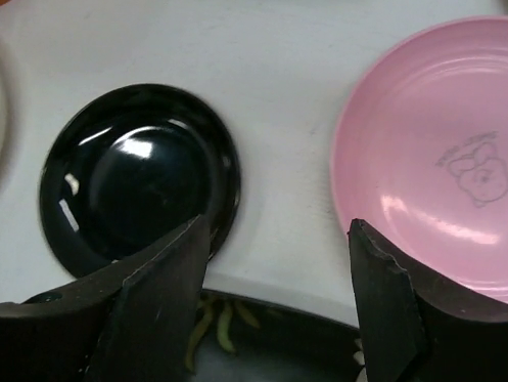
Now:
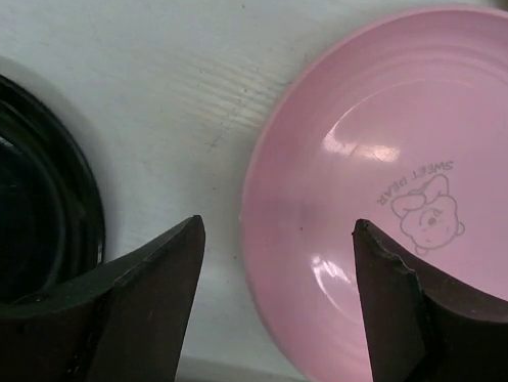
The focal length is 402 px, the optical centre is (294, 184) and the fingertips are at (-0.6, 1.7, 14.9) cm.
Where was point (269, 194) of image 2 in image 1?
[349, 162]
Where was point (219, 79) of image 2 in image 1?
[314, 91]
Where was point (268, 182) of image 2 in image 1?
[348, 155]
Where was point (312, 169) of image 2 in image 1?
[380, 143]
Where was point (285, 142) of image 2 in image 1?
[358, 125]
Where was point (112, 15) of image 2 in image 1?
[250, 61]
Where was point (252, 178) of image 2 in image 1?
[336, 153]
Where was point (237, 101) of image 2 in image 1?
[327, 104]
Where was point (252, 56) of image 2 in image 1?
[336, 75]
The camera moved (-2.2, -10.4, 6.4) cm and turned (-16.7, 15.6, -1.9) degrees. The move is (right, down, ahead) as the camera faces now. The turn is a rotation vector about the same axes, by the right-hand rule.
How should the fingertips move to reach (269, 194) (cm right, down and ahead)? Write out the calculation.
In image 1: (349, 162)
Lens distortion: small
Without the rotation = (349, 162) rotated by (16.7, -15.6, 1.9) degrees = (241, 38)
Disparity in y = 38 - 194 = -156 px
Pixels from centre = 38 - 184 = -146 px
Depth = (focal length * move down - pixels from centre * move ahead) / disparity = (402 * (-10.4) - (-146) * 6.4) / (-156) = (-4180.8 - (-934.4)) / (-156) = -3246.4 / (-156) = 20.8 cm
Right of the camera = (x - centre x) * depth / focal length = (269 - 294) * 20.8 / 402 = -1.3 cm
Down from the camera = (y - centre y) * depth / focal length = (194 - 184) * 20.8 / 402 = 0.5 cm
From the fingertips = (right, down, depth) - fingertips = (-1.3, 0.5, 20.8) - (-0.6, 1.7, 14.9) = (-0.7, -1.2, 5.9) cm
Would the fingertips close on that exact spot? no
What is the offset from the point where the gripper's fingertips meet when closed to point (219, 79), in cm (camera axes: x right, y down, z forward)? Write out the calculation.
In image 1: (314, 91)
Lens distortion: small
Without the rotation = (314, 91) rotated by (16.7, -15.6, 1.9) degrees = (204, -52)
Disparity in y = -52 - 79 = -131 px
Pixels from centre = -52 - 184 = -236 px
Depth = (focal length * move down - pixels from centre * move ahead) / disparity = (402 * (-10.4) - (-236) * 6.4) / (-131) = (-4180.8 - (-1510.4)) / (-131) = -2670.4 / (-131) = 20.4 cm
Right of the camera = (x - centre x) * depth / focal length = (219 - 294) * 20.4 / 402 = -3.8 cm
Down from the camera = (y - centre y) * depth / focal length = (79 - 184) * 20.4 / 402 = -5.3 cm
From the fingertips = (right, down, depth) - fingertips = (-3.8, -5.3, 20.4) - (-0.6, 1.7, 14.9) = (-3.2, -7.0, 5.5) cm
Would the fingertips close on that exact spot? no
